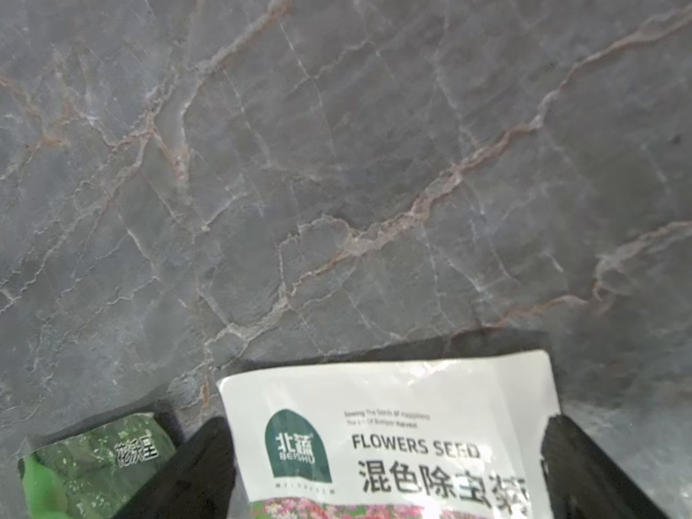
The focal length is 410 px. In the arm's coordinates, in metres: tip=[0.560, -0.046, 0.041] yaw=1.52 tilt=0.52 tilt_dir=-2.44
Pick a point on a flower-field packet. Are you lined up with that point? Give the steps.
Flower-field packet: pixel (388, 456)
Going straight down, the gripper lands at: (422, 387)
Gap right in the picture ~ -0.010 m
Gap up in the picture ~ -0.022 m
Picture right, in the arm's axes = (cos(yaw), sin(yaw)) = (cos(1.52), sin(1.52)) = (0.051, 0.999)
Picture up, in the arm's axes = (-sin(yaw), cos(yaw)) = (-0.999, 0.051)
Move = gap right * picture right + gap up * picture up = -0.010 * (0.051, 0.999) + (-0.022) * (-0.999, 0.051) = (0.021, -0.011) m
Target = tip + move = (0.560, -0.046) + (0.021, -0.011) = (0.581, -0.057) m
Length of the move = sqrt(0.021**2 + (-0.011)**2) = 0.024 m
Lined up (within 0.02 m)? 0.024 >= 0.02, so no
